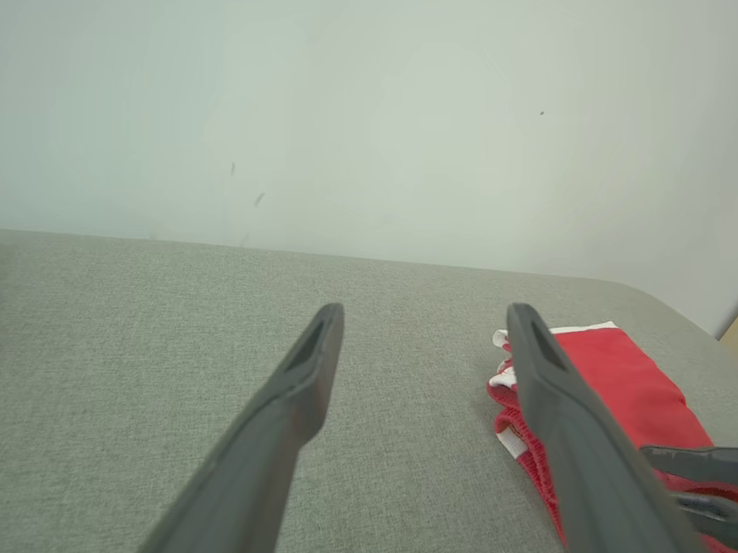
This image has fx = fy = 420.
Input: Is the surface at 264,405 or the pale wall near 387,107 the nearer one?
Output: The surface at 264,405.
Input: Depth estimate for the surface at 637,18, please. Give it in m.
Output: 0.534 m.
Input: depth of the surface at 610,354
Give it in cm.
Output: 28.2 cm.
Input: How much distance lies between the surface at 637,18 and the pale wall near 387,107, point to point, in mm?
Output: 384 mm.
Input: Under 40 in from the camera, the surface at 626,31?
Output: Yes.
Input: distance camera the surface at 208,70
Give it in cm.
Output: 45.7 cm.
